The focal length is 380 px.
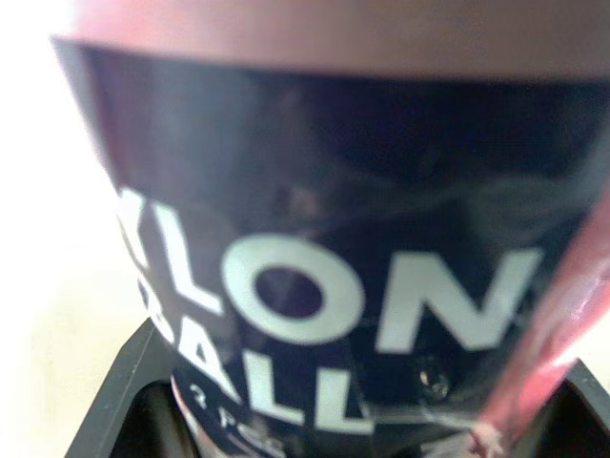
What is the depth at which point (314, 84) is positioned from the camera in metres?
0.038

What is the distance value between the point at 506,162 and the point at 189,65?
3.6cm

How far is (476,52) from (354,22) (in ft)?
0.042

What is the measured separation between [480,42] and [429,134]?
0.010 m

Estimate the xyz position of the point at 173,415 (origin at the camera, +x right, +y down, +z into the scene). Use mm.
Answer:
(-23, 33, 66)

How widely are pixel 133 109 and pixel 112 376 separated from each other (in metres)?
0.045

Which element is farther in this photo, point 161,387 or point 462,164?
point 161,387

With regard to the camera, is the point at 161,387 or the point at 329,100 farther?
the point at 161,387

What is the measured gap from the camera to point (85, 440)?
0.179ft

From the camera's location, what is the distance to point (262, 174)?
43 millimetres

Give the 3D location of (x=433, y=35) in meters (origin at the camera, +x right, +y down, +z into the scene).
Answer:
(0.013, -0.019, 0.036)

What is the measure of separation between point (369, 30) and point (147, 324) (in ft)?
0.210

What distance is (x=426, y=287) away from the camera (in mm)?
47

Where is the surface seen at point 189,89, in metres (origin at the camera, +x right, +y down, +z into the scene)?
(-0.013, -0.015, 0.040)

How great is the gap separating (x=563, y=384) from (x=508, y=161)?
0.045 m

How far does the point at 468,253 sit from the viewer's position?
45mm

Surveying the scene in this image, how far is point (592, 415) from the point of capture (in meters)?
0.057

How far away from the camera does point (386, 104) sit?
0.038 meters

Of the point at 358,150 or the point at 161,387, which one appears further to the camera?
the point at 161,387

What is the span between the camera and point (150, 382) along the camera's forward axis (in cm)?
6.2

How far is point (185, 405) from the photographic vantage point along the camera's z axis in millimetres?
63
